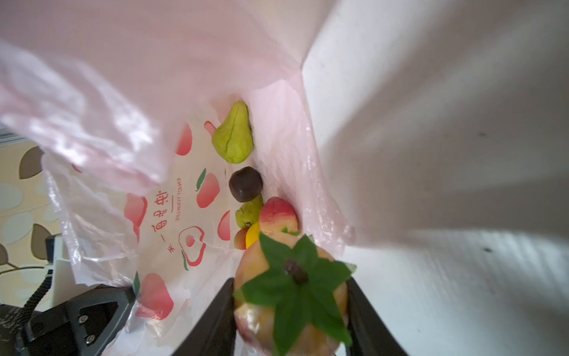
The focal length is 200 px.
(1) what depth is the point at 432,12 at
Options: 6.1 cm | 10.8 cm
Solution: 6.1 cm
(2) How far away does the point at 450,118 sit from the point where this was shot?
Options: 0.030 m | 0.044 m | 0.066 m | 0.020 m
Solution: 0.066 m
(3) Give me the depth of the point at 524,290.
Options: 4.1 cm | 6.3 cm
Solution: 6.3 cm
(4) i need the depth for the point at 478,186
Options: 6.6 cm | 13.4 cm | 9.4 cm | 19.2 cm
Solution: 6.6 cm
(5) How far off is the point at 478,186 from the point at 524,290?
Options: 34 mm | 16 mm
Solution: 34 mm
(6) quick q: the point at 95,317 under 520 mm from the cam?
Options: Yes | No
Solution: Yes
